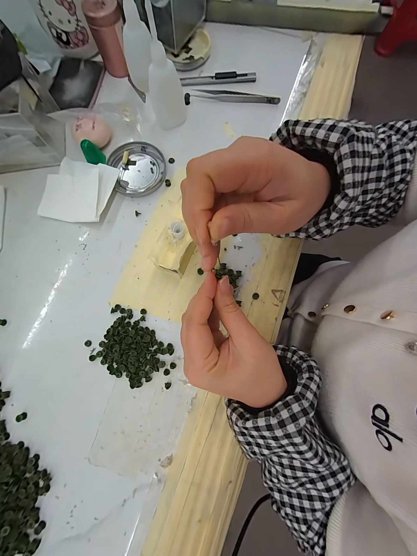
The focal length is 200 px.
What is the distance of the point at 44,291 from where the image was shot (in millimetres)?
252

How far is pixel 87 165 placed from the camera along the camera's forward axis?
0.903ft

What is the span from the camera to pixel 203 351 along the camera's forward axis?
5.84 inches

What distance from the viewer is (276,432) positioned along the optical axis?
0.488 ft

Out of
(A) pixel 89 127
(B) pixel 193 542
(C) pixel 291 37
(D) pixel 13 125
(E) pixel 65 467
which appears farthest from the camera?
(C) pixel 291 37

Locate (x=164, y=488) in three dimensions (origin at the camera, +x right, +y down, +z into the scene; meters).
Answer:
(-0.044, 0.214, 0.201)

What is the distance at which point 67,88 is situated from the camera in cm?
31.3

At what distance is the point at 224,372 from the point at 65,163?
332 mm

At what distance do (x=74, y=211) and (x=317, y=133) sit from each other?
0.892 ft

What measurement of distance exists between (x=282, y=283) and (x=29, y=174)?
14.57 inches

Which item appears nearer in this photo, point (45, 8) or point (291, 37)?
point (45, 8)

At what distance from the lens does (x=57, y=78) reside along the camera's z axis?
1.048 feet

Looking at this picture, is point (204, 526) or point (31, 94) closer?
point (204, 526)

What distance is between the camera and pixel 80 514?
0.199 metres

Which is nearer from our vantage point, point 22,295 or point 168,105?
point 22,295

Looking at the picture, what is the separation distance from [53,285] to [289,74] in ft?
1.685

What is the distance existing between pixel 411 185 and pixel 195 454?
37.4 centimetres

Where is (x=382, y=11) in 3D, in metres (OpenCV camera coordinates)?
(0.254, -0.387, 0.305)

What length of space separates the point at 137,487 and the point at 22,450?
0.414ft

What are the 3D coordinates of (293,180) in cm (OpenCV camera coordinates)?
(5.4, -6.1, 12.9)

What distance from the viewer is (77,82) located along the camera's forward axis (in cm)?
31.5

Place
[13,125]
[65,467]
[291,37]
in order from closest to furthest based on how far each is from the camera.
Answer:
[65,467]
[13,125]
[291,37]

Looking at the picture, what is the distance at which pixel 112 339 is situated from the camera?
0.229 m
